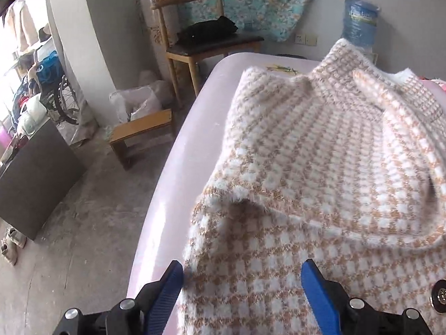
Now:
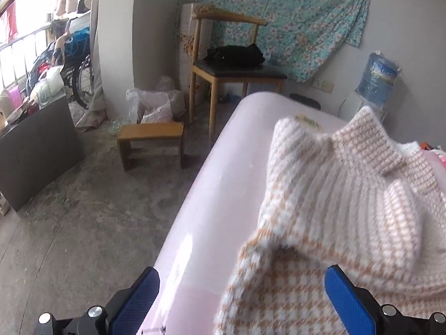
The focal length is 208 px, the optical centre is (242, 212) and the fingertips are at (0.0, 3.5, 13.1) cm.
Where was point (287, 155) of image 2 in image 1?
[246, 102]
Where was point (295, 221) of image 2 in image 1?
[245, 169]
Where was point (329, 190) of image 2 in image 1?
[304, 131]
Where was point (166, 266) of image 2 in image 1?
[142, 246]
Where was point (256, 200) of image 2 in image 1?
[217, 157]
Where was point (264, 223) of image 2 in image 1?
[210, 179]
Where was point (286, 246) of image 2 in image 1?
[237, 200]
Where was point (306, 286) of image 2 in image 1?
[289, 245]
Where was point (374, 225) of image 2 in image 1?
[368, 166]
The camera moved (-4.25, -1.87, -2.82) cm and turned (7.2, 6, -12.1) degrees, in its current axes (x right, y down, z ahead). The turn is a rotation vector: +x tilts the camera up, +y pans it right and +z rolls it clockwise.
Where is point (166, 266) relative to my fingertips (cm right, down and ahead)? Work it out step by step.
Match in image 1: (142, 246)
Lens distortion: too large to triangulate
Depth ≈ 17.2 cm
Right of the camera ≈ -6.8 cm
Down from the camera ≈ 4.8 cm
Offset = (right, down, depth) - fingertips = (-6.8, 4.8, 17.2) - (0.0, 3.5, 13.1) = (-6.8, 1.3, 4.1) cm
Between the fingers? no
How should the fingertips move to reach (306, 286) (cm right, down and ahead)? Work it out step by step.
Match in image 1: (289, 245)
Lens distortion: too large to triangulate
Depth ≈ 15.5 cm
Right of the camera ≈ 5.2 cm
Down from the camera ≈ 6.0 cm
Offset = (right, down, depth) - fingertips = (5.2, 6.0, 15.5) - (0.0, 3.5, 13.1) = (5.2, 2.5, 2.4) cm
Between the fingers? no
